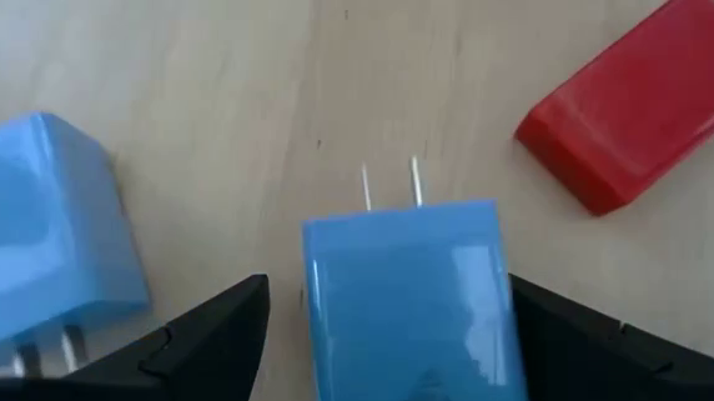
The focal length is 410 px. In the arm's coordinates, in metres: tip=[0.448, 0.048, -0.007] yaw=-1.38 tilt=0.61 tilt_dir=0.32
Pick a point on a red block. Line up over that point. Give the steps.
Red block: at (657, 93)
Going straight down, the gripper lands at: (385, 291)
Offset right in the picture ≈ 0.072 m
Offset up in the picture ≈ 0.049 m
Picture right, in the arm's axes = (cos(yaw), sin(yaw)) = (cos(-1.38), sin(-1.38)) = (0.190, -0.982)
Picture up, in the arm's axes = (-sin(yaw), cos(yaw)) = (0.982, 0.190)
Move = offset right × picture right + offset up × picture up = 0.072 × (0.190, -0.982) + 0.049 × (0.982, 0.190) = (0.062, -0.061) m
New position = tip + move = (0.448, 0.048) + (0.062, -0.061) = (0.510, -0.013) m
Length of the move = √(0.062² + (-0.061)²) = 0.087 m
Lined up already (within 0.02 m)? 0.087 ≥ 0.02, so no
